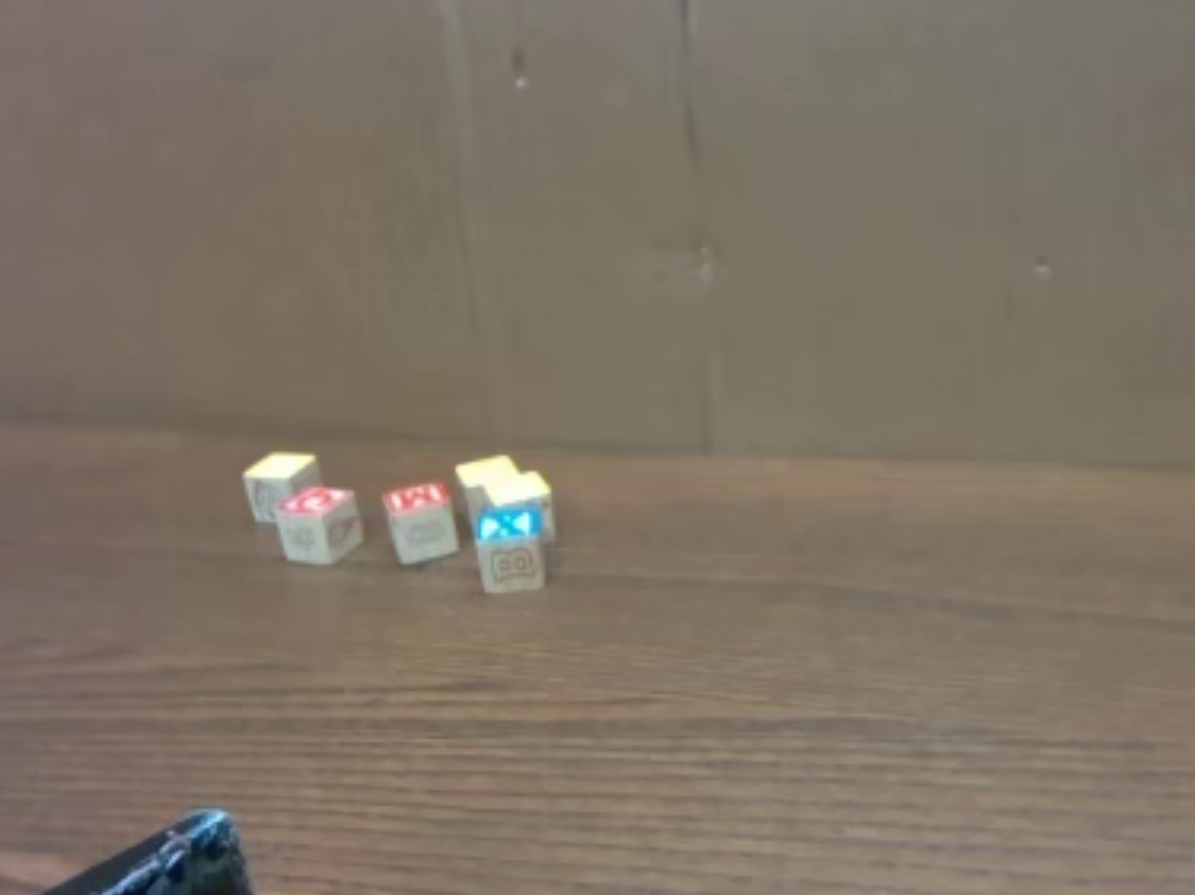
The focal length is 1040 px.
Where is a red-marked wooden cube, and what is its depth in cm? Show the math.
Pixel: (317, 517)
Edges: (278, 525), (358, 525)
Apparent span = 358 - 278 = 80 px
Physical span ≈ 4.0 cm
Depth = focal length * physical span / apparent span = 1040 * 4.0 / 80 = 52.0 cm
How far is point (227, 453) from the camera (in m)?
0.698
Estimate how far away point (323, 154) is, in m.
0.639
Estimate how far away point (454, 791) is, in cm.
38.1
